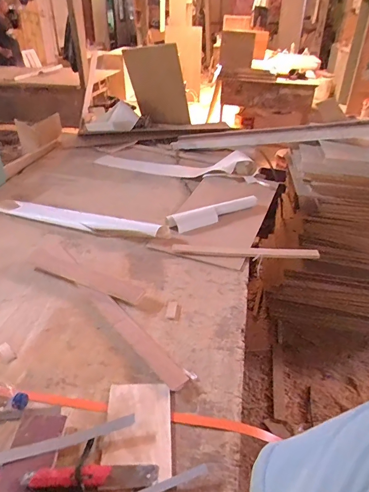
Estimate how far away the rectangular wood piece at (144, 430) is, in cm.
72.1
